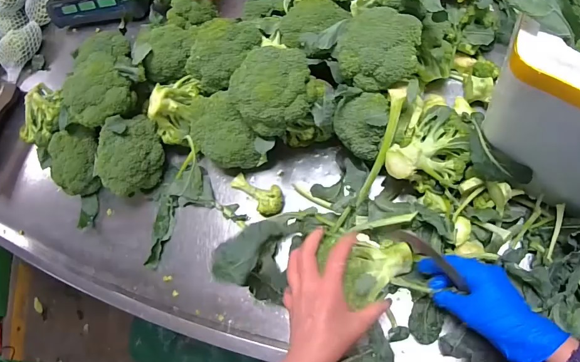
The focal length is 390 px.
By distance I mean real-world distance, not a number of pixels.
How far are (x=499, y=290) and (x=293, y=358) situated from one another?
21.5 cm

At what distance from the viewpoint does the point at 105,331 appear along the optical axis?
1.384 meters

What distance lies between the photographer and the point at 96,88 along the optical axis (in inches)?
19.51

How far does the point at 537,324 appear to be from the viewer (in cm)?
29.5

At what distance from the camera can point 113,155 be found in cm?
52.9

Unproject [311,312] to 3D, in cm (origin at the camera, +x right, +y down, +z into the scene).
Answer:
(1.9, 12.9, 36.4)

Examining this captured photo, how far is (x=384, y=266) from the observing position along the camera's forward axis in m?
0.443

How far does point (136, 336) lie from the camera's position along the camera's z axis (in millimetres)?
1297

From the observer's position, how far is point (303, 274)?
0.396 metres

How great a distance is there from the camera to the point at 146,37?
21.06 inches

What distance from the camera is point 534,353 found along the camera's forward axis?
0.922 ft

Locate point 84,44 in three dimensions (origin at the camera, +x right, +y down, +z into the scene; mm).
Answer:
(-364, -231, 575)

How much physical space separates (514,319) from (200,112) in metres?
0.458

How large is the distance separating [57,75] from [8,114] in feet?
0.578

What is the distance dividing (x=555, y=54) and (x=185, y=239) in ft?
1.747

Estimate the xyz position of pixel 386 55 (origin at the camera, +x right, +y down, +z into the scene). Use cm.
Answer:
(10.7, -14.4, 41.7)
